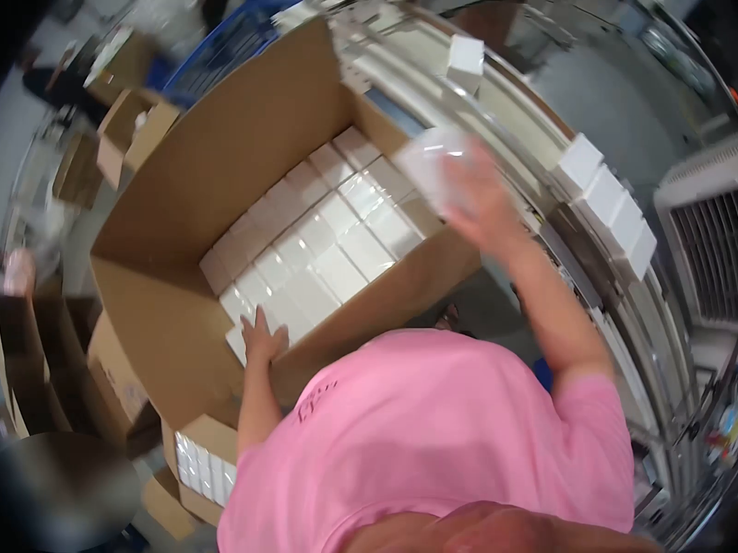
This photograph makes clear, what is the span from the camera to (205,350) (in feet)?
1.925

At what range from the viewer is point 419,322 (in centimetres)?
123.8

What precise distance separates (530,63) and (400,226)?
189.9 centimetres

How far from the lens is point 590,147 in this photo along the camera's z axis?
38.0cm

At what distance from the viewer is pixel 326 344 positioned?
51.5 cm

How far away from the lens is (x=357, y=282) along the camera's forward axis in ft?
1.965

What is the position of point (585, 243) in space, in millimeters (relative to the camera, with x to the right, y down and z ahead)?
(446, -69, 457)

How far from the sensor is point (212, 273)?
708mm

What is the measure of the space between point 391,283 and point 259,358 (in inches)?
10.67

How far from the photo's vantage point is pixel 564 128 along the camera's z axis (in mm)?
447

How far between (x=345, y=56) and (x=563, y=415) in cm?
79.3

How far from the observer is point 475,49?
404 millimetres

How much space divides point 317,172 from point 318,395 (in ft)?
1.880

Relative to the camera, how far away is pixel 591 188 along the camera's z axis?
369 millimetres

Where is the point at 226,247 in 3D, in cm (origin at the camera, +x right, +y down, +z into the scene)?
(-39.3, -7.8, 70.4)

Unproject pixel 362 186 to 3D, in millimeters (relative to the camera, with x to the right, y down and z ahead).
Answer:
(-17, -222, 674)
